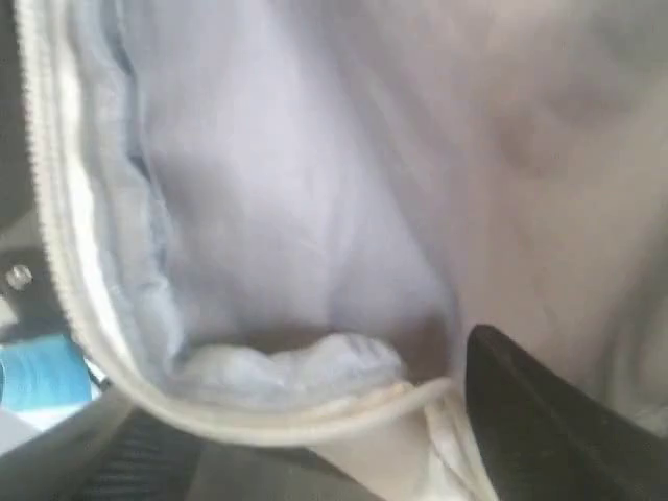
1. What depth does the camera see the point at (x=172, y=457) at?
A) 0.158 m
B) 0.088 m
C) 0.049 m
B) 0.088 m
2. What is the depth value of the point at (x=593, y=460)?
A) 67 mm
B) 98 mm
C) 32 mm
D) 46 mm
A) 67 mm
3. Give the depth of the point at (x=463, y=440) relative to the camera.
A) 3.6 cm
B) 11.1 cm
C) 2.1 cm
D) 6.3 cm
B) 11.1 cm
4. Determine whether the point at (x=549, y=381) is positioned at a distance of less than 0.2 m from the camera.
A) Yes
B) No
A) Yes
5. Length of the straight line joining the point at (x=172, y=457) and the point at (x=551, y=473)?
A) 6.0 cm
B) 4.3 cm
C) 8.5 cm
A) 6.0 cm
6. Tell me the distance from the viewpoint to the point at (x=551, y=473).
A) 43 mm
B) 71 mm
B) 71 mm
